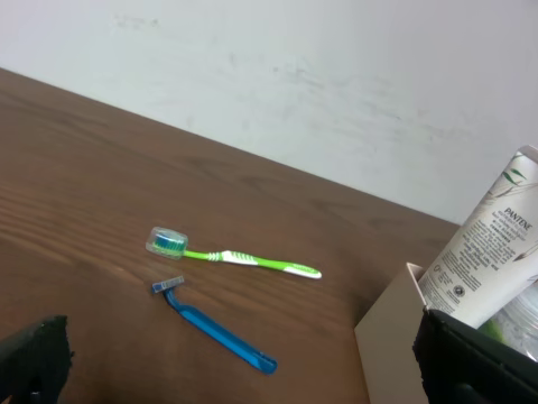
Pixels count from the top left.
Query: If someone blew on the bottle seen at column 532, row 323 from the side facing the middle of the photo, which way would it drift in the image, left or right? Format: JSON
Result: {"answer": "right"}
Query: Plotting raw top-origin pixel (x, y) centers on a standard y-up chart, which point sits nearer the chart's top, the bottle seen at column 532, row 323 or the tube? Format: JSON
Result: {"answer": "the bottle"}
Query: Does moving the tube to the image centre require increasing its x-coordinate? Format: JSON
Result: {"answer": "no"}
